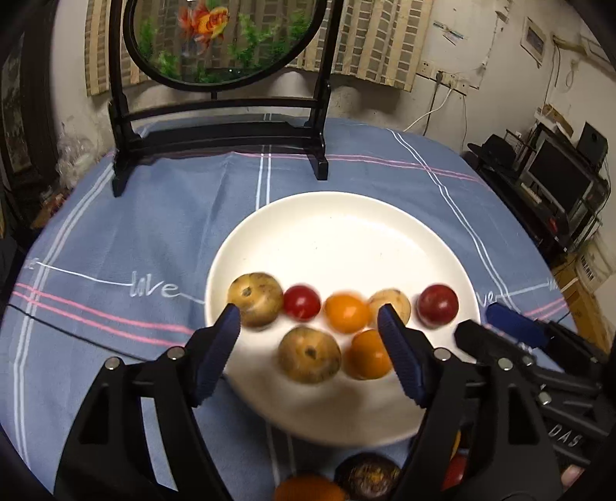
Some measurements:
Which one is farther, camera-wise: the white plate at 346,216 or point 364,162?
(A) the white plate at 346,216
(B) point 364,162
B
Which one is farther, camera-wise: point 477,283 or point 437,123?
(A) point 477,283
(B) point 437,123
B
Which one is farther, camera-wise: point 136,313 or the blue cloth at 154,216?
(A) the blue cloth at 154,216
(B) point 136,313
A
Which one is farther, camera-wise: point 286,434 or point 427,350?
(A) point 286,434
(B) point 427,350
A
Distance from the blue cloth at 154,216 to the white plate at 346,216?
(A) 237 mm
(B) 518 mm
A
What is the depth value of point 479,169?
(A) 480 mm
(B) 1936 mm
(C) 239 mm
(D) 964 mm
D
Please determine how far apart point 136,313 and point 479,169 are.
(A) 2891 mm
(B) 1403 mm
B
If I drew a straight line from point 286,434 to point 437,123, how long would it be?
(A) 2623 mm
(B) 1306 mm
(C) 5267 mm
B
